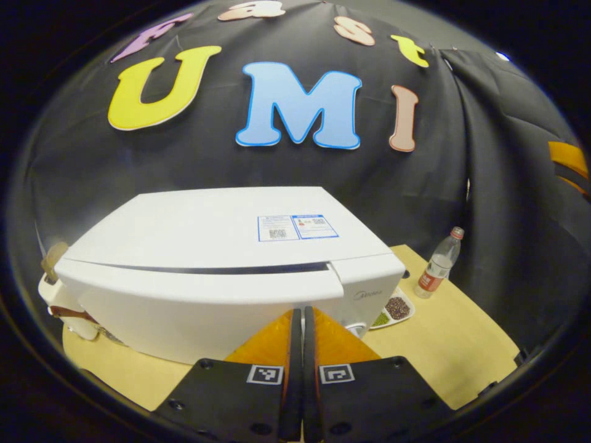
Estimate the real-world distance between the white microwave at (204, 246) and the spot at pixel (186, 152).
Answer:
About 39.0 cm.
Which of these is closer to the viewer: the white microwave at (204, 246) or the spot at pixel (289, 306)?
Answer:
The spot at pixel (289, 306).
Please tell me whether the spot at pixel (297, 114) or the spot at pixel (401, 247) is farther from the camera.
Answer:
The spot at pixel (401, 247).
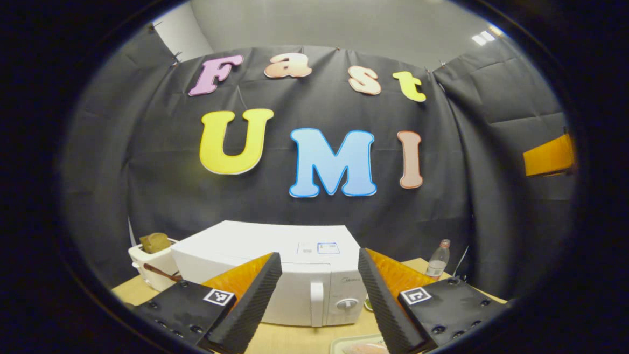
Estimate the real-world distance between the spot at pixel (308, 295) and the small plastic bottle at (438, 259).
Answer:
About 42.0 cm.
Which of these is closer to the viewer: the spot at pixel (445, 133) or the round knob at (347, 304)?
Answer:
The round knob at (347, 304).
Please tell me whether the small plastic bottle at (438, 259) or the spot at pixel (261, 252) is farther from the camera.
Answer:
The small plastic bottle at (438, 259).
